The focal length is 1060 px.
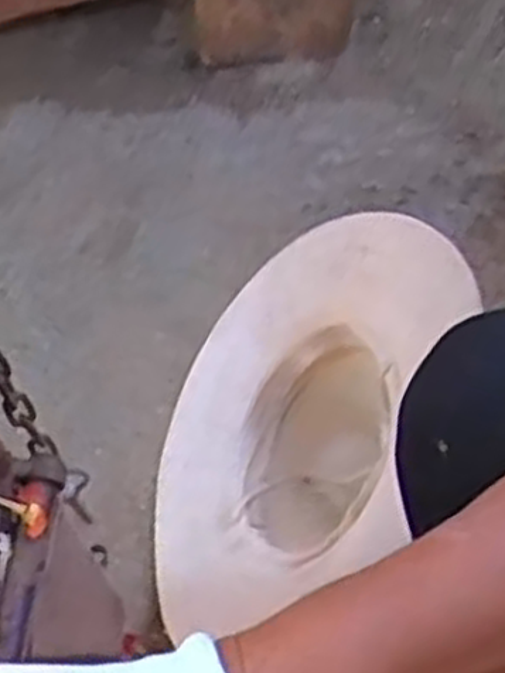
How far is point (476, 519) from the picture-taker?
0.312m

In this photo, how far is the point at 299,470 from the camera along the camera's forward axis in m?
0.836

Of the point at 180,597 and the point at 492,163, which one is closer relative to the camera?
the point at 180,597

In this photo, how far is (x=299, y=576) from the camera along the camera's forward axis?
0.677m

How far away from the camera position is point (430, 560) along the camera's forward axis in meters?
0.300

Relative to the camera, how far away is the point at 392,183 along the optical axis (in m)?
0.962

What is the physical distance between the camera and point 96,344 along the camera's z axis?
89.3 centimetres

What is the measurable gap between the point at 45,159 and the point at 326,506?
0.436 metres

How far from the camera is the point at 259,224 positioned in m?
0.953

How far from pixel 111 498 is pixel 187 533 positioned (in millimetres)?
94

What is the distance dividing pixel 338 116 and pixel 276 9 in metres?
0.128

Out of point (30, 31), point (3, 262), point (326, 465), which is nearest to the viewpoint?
point (326, 465)

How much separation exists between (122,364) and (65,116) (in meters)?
0.282

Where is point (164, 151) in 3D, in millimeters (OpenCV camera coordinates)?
(-79, -168, 989)

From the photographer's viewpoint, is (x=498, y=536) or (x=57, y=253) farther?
(x=57, y=253)

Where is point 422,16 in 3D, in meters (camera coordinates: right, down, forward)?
(0.164, -0.306, 1.034)

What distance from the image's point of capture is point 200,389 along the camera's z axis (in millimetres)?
872

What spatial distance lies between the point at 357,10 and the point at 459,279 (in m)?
0.478

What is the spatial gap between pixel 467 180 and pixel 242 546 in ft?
1.327

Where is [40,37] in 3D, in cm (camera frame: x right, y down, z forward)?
(-20.6, -29.0, 107.0)

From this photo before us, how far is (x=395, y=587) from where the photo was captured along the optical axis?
29.3 cm

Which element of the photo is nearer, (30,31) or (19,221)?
(19,221)

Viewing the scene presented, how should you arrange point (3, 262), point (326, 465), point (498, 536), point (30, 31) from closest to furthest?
point (498, 536)
point (326, 465)
point (3, 262)
point (30, 31)
